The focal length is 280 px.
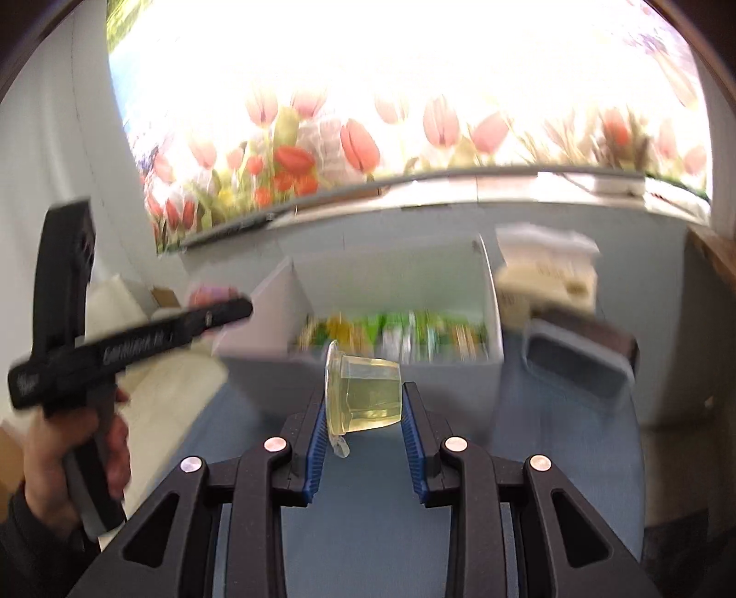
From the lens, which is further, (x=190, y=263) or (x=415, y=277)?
(x=190, y=263)

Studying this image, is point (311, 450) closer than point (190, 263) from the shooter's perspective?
Yes

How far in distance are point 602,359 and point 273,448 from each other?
0.28 meters

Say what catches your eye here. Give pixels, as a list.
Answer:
- yellow jelly cup (365,391)

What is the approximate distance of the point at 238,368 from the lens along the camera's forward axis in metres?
0.28

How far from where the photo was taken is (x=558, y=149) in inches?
12.50

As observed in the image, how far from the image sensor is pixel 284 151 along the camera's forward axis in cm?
45.7

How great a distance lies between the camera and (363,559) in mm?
180

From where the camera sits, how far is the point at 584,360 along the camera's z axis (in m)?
0.22

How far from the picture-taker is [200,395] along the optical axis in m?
0.80

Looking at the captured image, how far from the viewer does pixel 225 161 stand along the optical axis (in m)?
0.49

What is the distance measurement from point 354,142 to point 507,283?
1.108 feet

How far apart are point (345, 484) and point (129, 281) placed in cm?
142.2

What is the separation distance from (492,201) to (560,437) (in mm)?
379

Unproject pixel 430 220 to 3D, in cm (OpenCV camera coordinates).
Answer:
(12.3, -17.8, 48.2)

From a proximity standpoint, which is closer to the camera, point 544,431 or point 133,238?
point 544,431

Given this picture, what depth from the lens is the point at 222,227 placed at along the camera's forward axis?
59.8 cm

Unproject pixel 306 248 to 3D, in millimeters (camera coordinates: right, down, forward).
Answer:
(-129, -159, 629)
